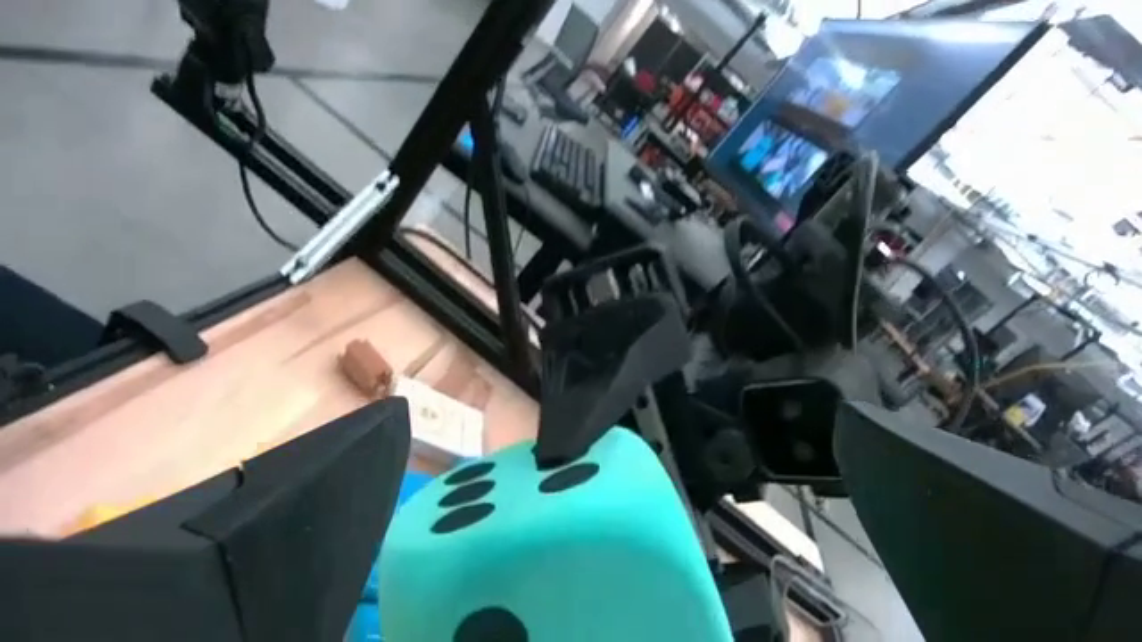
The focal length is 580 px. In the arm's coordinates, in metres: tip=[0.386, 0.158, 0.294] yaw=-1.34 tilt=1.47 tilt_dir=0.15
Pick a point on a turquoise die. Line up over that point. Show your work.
Turquoise die: pixel (537, 555)
Where the gripper would land: (503, 544)
Offset right in the picture ≈ 0.007 m
Offset up in the picture ≈ -0.002 m
Picture right, in the arm's axes = (cos(yaw), sin(yaw)) = (cos(-1.34), sin(-1.34)) = (0.229, -0.973)
Picture up, in the arm's axes = (-sin(yaw), cos(yaw)) = (0.973, 0.229)
Move = offset right * picture right + offset up * picture up = 0.007 * (0.229, -0.973) + (-0.002) * (0.973, 0.229) = (0.000, -0.007) m
New position = tip + move = (0.386, 0.158) + (0.000, -0.007) = (0.386, 0.151) m
Distance to move = sqrt(0.000^2 + (-0.007)^2) = 0.007 m
Already lined up (within 0.02 m)? 0.007 < 0.02, so yes
